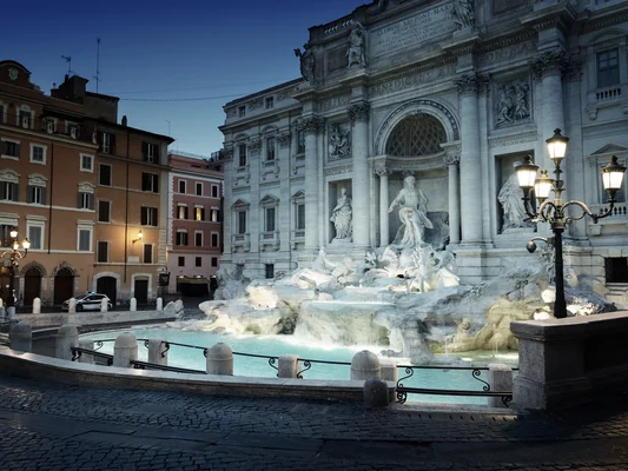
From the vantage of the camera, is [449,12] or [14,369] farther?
[449,12]

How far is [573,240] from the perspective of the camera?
71.6 ft

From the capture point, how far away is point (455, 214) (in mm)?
25689

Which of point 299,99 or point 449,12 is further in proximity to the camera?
point 299,99

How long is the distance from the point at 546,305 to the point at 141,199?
31.9 metres

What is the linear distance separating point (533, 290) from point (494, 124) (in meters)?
10.5

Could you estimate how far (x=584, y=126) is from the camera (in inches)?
890

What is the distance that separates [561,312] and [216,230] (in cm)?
4595

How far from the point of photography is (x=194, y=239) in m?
50.9

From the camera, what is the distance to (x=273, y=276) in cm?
3534

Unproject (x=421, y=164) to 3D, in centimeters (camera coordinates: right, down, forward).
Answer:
(621, -413, 2932)

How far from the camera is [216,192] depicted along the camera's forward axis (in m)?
52.7

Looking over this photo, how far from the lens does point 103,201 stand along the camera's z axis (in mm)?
37364

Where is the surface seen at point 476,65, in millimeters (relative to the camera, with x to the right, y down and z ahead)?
(8037, -8424, 25103)

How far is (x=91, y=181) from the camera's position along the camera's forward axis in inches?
1420

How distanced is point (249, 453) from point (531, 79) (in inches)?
909

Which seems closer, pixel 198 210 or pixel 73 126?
pixel 73 126

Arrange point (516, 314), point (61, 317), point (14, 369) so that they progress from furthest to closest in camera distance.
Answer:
point (61, 317) → point (516, 314) → point (14, 369)

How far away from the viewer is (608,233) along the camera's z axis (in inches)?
859

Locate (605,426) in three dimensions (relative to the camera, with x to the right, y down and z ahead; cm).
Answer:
(369, 243, 648)

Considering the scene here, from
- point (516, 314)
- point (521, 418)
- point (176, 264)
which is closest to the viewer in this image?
point (521, 418)

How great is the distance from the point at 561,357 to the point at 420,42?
24024mm

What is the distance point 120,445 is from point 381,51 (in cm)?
2756
